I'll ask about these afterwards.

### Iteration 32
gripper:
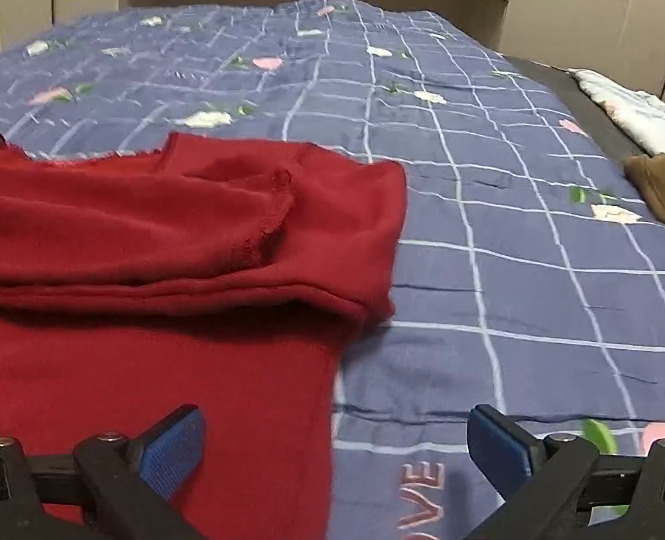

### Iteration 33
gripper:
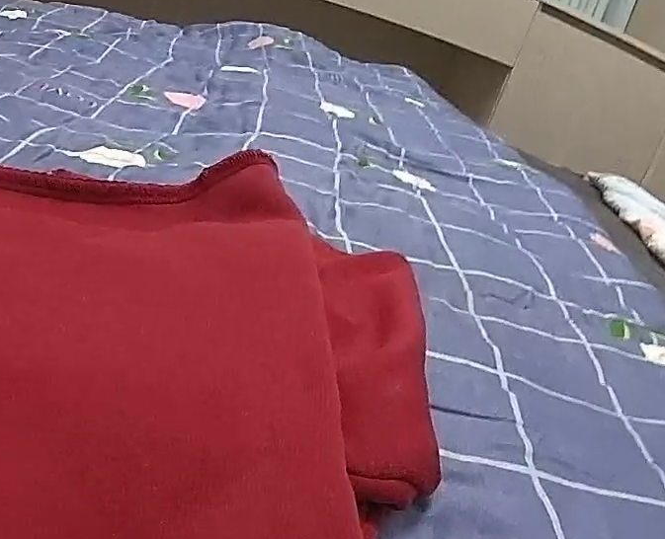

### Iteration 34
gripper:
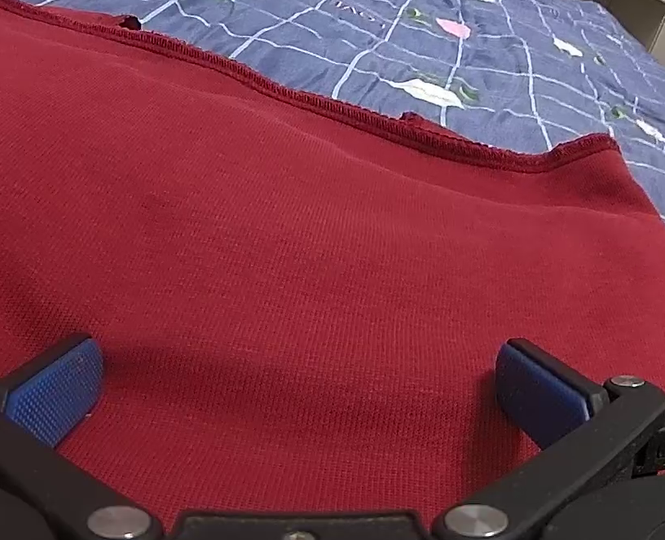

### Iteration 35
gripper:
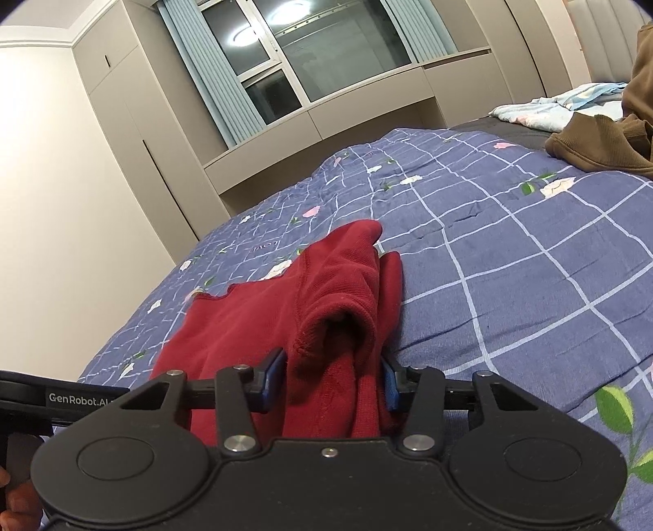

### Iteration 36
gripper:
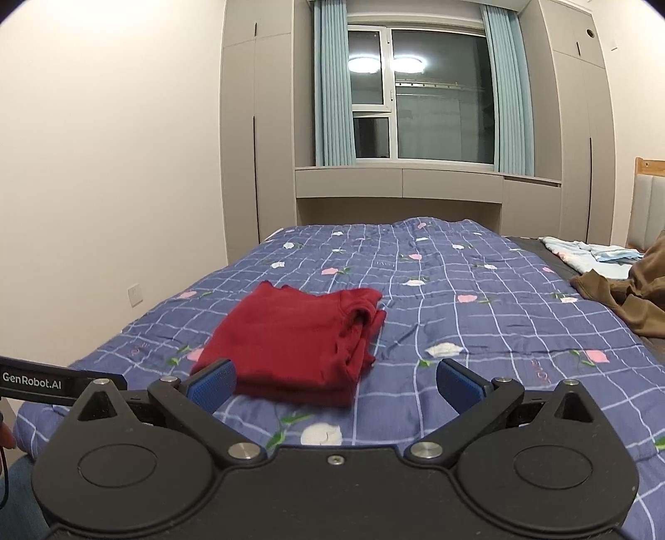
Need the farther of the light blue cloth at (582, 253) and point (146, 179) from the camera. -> Of the light blue cloth at (582, 253) and point (146, 179), the one with the larger depth is point (146, 179).
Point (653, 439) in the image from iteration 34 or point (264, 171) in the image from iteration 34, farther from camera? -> Of point (653, 439) in the image from iteration 34 and point (264, 171) in the image from iteration 34, the more distant from the viewpoint is point (264, 171) in the image from iteration 34.
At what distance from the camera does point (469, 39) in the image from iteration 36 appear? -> The estimated depth of point (469, 39) in the image from iteration 36 from the camera is 2025 millimetres.
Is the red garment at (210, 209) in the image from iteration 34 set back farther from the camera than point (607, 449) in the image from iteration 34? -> Yes.
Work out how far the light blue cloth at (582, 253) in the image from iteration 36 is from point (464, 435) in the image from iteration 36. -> From the light blue cloth at (582, 253) in the image from iteration 36 to point (464, 435) in the image from iteration 36 it is 1398 millimetres.
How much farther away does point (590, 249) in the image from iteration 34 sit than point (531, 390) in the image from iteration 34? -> The extra depth of point (590, 249) in the image from iteration 34 over point (531, 390) in the image from iteration 34 is 98 millimetres.
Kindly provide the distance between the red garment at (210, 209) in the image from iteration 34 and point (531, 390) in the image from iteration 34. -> The vector from the red garment at (210, 209) in the image from iteration 34 to point (531, 390) in the image from iteration 34 has a length of 110 millimetres.
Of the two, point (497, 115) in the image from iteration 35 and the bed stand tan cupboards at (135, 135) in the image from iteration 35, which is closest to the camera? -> Of the two, point (497, 115) in the image from iteration 35 and the bed stand tan cupboards at (135, 135) in the image from iteration 35, the one nearest the camera is point (497, 115) in the image from iteration 35.
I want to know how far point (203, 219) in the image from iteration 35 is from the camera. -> The camera is separated from point (203, 219) in the image from iteration 35 by 1782 millimetres.
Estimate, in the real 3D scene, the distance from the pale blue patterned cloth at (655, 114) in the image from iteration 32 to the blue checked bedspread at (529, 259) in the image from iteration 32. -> The actual distance between the pale blue patterned cloth at (655, 114) in the image from iteration 32 and the blue checked bedspread at (529, 259) in the image from iteration 32 is close to 880 millimetres.
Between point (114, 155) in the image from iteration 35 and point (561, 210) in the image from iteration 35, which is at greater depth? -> Of the pair point (114, 155) in the image from iteration 35 and point (561, 210) in the image from iteration 35, the one farther out is point (114, 155) in the image from iteration 35.
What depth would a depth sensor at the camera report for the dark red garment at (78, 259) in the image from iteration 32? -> Looking through the camera, the dark red garment at (78, 259) in the image from iteration 32 is about 219 millimetres away.
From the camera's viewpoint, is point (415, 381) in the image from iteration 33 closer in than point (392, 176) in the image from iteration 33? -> Yes.
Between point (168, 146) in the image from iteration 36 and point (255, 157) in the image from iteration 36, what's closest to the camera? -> Of point (168, 146) in the image from iteration 36 and point (255, 157) in the image from iteration 36, the shallower in depth is point (168, 146) in the image from iteration 36.
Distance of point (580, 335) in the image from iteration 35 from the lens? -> Point (580, 335) in the image from iteration 35 sits 115 millimetres from the camera.
